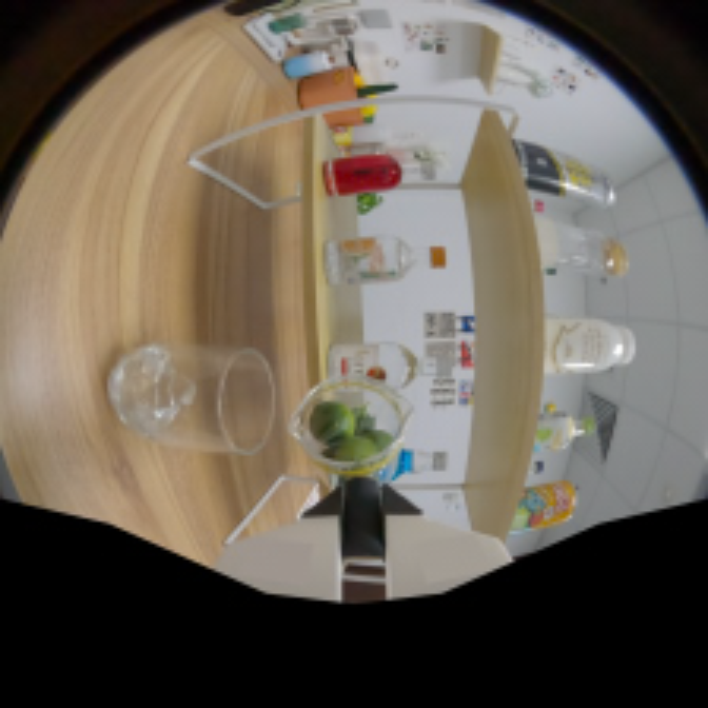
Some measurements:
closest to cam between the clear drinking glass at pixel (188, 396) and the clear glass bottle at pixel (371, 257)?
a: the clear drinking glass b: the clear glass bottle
a
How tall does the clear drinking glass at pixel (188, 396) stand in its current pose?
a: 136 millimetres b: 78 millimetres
a
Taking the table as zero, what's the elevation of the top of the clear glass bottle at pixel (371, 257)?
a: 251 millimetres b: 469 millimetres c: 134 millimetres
a
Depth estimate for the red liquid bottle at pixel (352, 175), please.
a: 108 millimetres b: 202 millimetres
b
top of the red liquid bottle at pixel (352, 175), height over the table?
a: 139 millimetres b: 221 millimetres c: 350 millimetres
b
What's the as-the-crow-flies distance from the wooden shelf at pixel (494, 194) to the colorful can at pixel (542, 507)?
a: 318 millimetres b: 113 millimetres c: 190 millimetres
a
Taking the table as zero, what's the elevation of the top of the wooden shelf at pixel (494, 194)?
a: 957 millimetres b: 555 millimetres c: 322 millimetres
c
